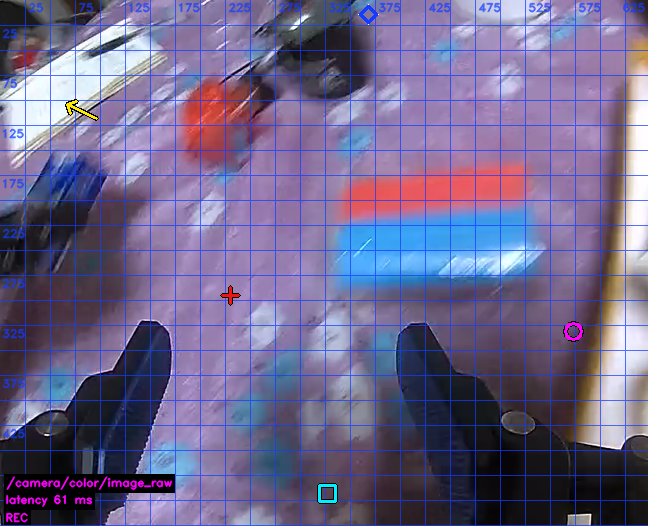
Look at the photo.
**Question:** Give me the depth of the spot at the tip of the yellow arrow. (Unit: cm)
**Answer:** 41.7

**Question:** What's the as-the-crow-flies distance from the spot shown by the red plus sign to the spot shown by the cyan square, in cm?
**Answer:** 10.9

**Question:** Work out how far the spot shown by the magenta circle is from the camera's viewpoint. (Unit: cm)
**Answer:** 17.6

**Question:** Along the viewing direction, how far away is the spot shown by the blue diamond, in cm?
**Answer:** 35.3

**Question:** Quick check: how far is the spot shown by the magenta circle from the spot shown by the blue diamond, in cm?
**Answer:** 30.1

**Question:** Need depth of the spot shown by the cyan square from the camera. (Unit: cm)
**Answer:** 16.7

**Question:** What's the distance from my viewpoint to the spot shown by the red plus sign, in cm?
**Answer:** 23.3

